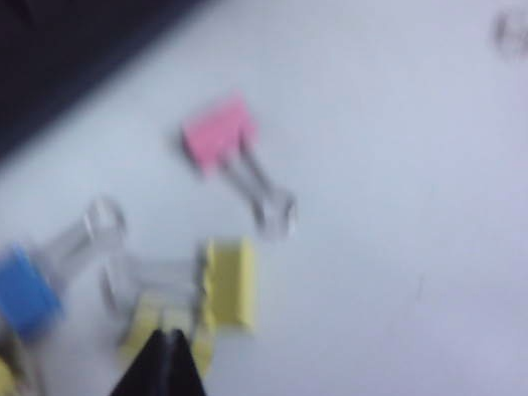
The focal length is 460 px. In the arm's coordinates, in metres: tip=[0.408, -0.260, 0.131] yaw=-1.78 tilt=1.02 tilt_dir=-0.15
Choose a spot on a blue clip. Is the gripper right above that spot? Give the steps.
Blue clip: at (18, 287)
Going straight down, the gripper lands at: (200, 369)
Error right in the picture ≈ -0.058 m
Error up in the picture ≈ 0.022 m
Picture right, in the arm's axes = (cos(yaw), sin(yaw)) = (cos(-1.78), sin(-1.78)) = (-0.208, -0.978)
Picture up, in the arm's axes = (-sin(yaw), cos(yaw)) = (0.978, -0.208)
Move = error right × picture right + error up × picture up = -0.058 × (-0.208, -0.978) + 0.022 × (0.978, -0.208) = (0.034, 0.052) m
Goal = tip + move = (0.408, -0.260) + (0.034, 0.052) = (0.442, -0.208) m
Length of the move = √(0.034² + 0.052²) = 0.062 m
Lined up (within 0.02 m)? 0.062 ≥ 0.02, so no
